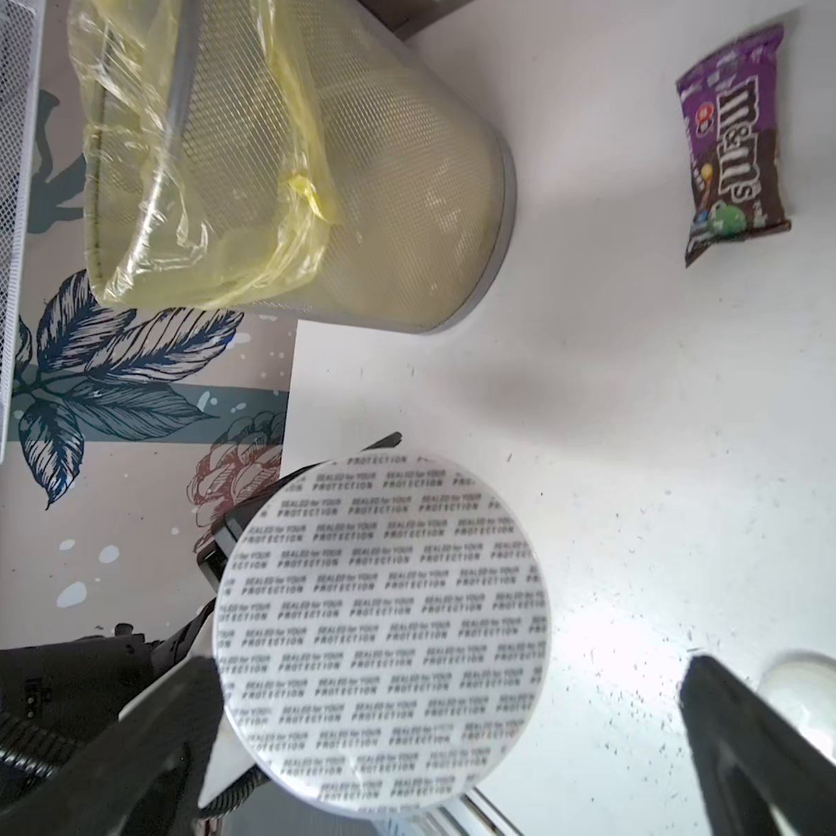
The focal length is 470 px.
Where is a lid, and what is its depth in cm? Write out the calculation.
Location: (382, 625)
Opposite edges: (214, 634), (549, 634)
Apparent span = 549 - 214 = 335 px
Actual span ≈ 8.3 cm
Depth = focal length * actual span / apparent span = 470 * 8.3 / 335 = 11.6 cm
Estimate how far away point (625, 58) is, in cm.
36.2
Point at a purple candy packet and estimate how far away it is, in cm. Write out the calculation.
Location: (733, 143)
Opposite edges: (729, 42), (736, 239)
Apparent span = sqrt((736 - 729)^2 + (239 - 42)^2) = 197 px
Actual span ≈ 12.1 cm
Depth = focal length * actual span / apparent span = 470 * 12.1 / 197 = 28.9 cm
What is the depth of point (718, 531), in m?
0.302
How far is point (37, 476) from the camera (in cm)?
59.3
